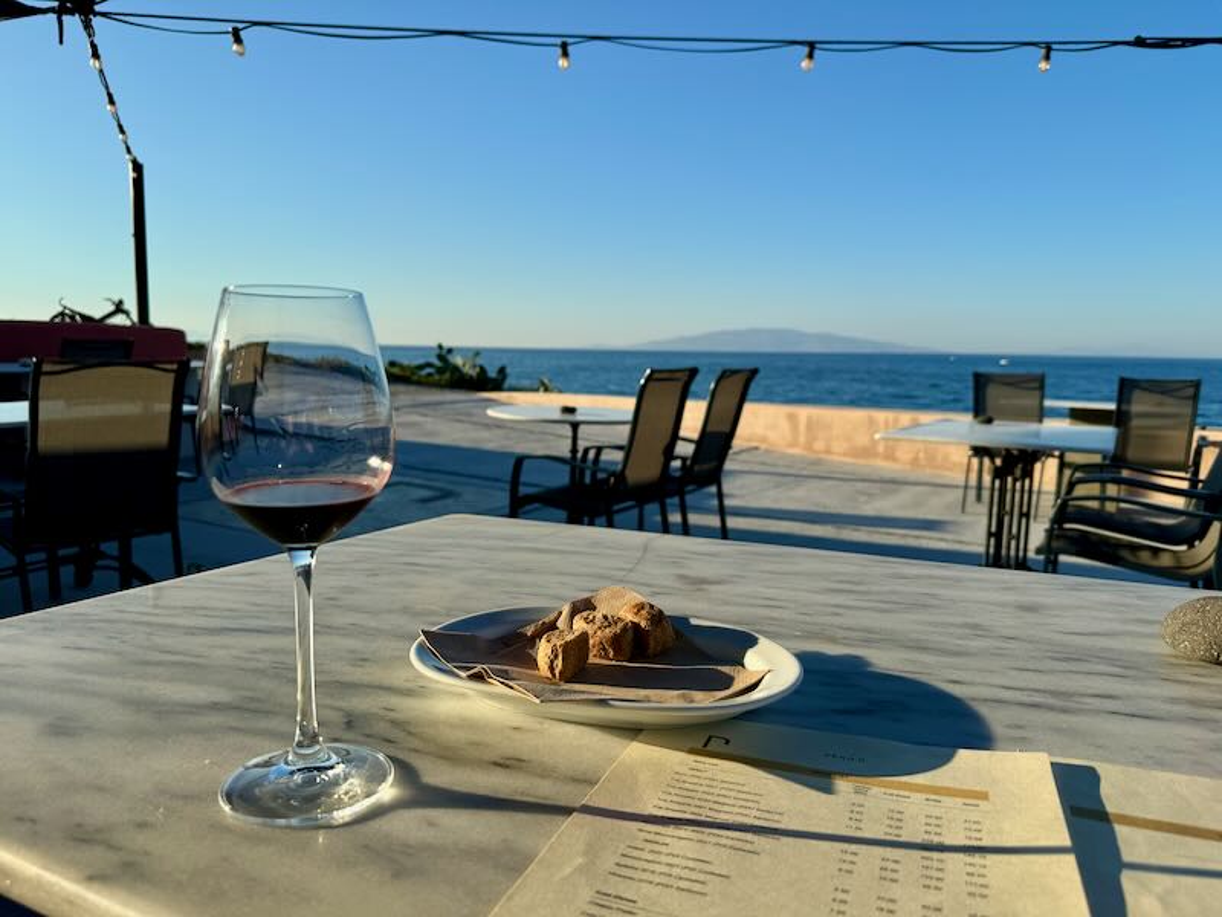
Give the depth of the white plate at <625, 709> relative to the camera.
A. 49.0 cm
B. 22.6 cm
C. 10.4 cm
A
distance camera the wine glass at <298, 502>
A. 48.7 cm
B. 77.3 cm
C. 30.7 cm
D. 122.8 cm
A
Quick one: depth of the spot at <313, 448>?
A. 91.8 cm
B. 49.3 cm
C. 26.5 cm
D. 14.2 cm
B
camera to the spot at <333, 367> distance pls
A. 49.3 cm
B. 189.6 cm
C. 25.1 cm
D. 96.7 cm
A
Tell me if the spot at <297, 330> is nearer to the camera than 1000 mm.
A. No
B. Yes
B
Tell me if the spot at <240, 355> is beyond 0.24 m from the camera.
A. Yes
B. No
A
